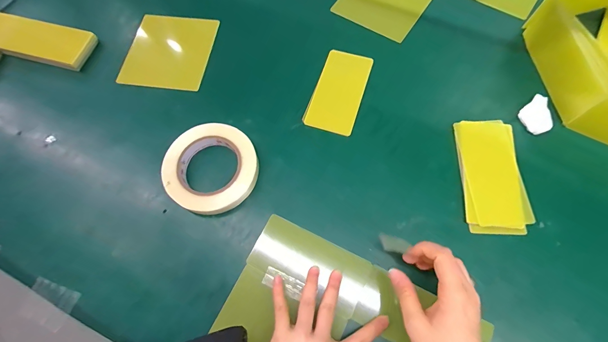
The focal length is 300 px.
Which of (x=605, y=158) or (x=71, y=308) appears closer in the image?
(x=71, y=308)

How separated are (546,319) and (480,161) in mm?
186

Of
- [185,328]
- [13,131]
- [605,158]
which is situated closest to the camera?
[185,328]

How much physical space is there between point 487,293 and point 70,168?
548 mm

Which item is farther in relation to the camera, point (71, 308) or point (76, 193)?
point (76, 193)

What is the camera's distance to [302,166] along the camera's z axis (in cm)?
41.0

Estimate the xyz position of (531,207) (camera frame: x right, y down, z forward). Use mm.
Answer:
(277, 45, 362)

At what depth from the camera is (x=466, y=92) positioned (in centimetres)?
43.0

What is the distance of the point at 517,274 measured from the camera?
34.3cm

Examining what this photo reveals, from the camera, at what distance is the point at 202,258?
0.36 m

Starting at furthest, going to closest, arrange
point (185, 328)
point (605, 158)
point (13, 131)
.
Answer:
point (13, 131), point (605, 158), point (185, 328)

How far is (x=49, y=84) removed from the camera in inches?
18.14

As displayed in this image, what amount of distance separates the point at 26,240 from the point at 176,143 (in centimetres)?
22.4

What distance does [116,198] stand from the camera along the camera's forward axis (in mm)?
392

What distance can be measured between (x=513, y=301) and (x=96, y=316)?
47.5 cm

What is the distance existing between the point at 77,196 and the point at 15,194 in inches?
3.51

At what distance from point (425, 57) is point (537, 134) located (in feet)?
0.62

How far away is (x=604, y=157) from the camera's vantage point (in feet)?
1.26

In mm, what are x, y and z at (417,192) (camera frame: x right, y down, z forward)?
(147, 28, 385)

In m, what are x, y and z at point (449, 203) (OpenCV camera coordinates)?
(0.181, 0.041, 0.372)

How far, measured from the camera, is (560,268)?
345 mm

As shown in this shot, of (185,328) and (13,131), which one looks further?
(13,131)

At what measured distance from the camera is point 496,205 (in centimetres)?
36.2
